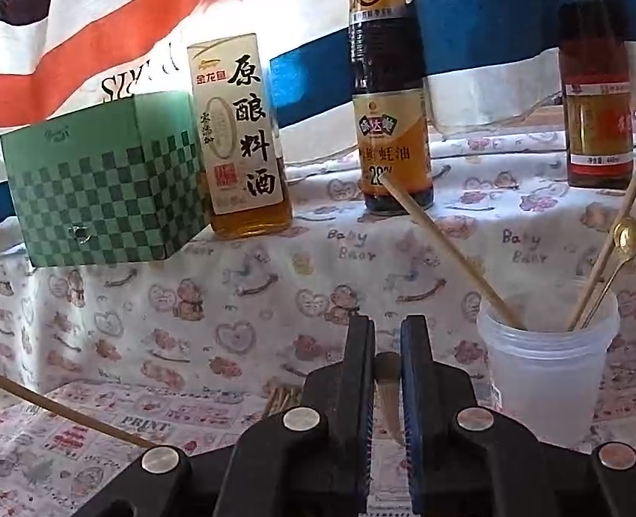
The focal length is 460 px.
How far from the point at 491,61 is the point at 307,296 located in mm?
225

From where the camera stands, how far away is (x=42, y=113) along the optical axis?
0.419 meters

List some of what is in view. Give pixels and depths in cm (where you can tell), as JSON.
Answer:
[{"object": "cup", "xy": [544, 379], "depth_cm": 24.8}, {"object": "gold spoon", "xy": [626, 239], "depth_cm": 25.0}, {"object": "chopstick", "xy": [387, 383]}]

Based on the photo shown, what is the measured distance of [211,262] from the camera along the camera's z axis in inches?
14.51

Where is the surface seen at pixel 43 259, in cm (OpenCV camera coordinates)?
(-26.5, 0.8, 38.6)

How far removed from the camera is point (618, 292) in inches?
12.39

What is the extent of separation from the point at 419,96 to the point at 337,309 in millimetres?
179

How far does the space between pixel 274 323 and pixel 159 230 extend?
0.119m

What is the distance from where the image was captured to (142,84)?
1.392 feet

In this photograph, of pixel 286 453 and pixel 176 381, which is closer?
pixel 286 453

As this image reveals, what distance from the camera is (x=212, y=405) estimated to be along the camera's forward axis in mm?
400

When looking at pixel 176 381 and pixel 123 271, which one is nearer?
pixel 123 271

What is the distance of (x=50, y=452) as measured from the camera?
33.9 centimetres

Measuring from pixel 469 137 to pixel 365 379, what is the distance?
0.384m

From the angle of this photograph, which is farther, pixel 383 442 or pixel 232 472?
pixel 383 442

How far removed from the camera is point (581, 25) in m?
0.293

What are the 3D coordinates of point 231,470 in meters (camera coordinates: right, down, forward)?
(-0.015, 0.036, 0.071)

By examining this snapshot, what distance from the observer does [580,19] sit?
29.1cm
